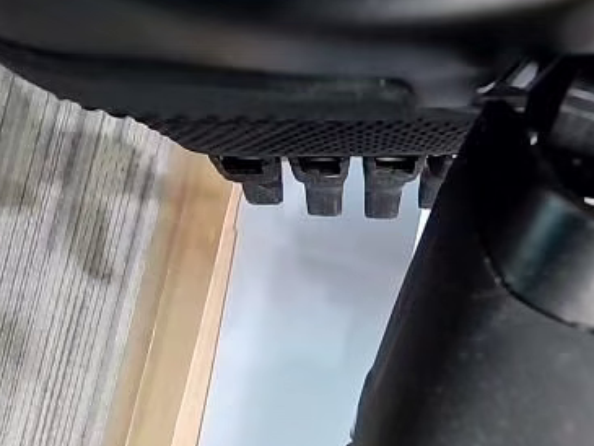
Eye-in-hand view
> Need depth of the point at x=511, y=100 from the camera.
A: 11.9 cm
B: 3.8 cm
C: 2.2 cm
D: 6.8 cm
D: 6.8 cm
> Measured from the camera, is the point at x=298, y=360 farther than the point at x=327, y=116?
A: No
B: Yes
B: Yes
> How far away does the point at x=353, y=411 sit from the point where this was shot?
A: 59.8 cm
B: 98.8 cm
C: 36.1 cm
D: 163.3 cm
C: 36.1 cm
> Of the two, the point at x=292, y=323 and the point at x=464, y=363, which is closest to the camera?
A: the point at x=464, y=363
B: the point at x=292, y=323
A: the point at x=464, y=363
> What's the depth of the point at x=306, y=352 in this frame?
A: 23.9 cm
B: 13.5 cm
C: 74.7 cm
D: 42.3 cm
D: 42.3 cm
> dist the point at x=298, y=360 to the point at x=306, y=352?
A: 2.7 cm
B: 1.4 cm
B: 1.4 cm
